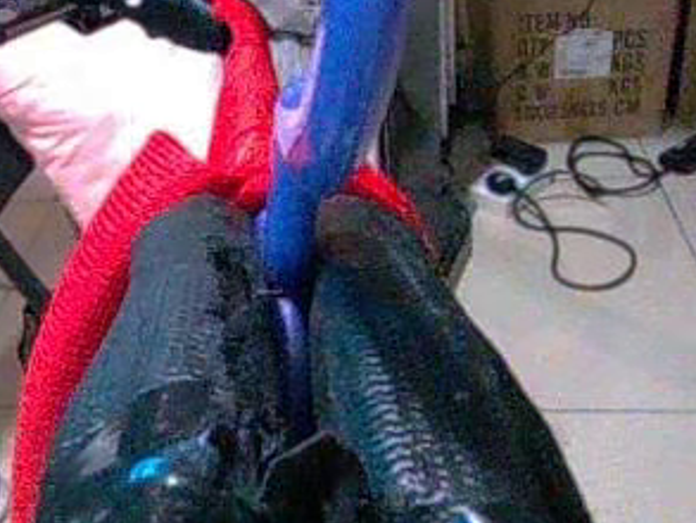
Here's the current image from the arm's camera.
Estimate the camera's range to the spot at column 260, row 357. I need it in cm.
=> 6.8 centimeters
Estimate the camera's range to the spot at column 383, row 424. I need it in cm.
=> 6.5 centimeters
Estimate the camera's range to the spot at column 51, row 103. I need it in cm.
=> 79.6 centimeters
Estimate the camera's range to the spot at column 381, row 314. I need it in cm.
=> 7.0 centimeters
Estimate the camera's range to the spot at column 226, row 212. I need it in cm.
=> 8.8 centimeters
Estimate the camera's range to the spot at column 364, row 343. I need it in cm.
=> 6.9 centimeters
